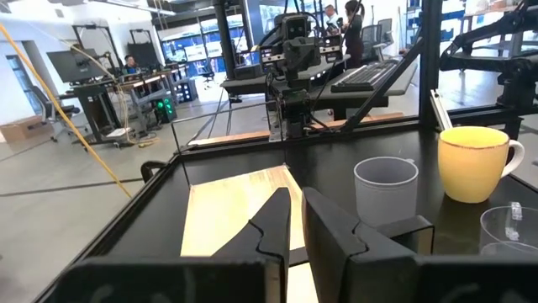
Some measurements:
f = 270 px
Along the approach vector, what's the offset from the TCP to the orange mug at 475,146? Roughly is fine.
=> ~27cm
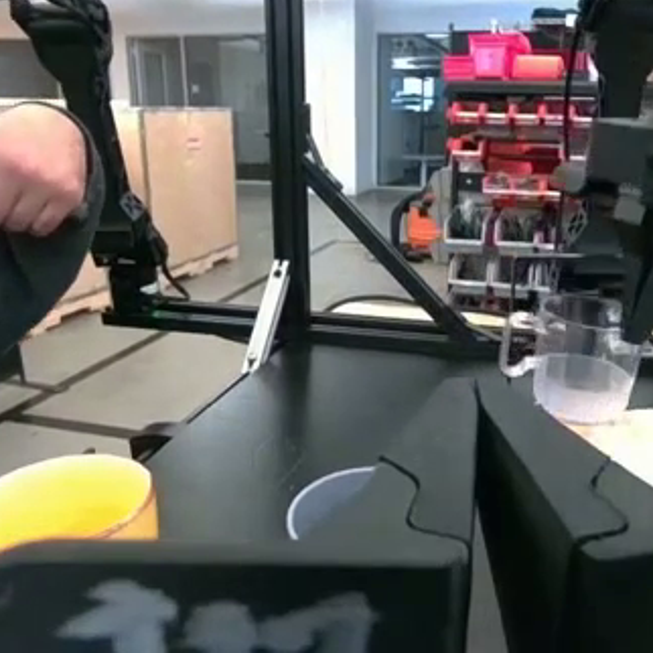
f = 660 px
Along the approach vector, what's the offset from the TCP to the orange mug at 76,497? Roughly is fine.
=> ~19cm
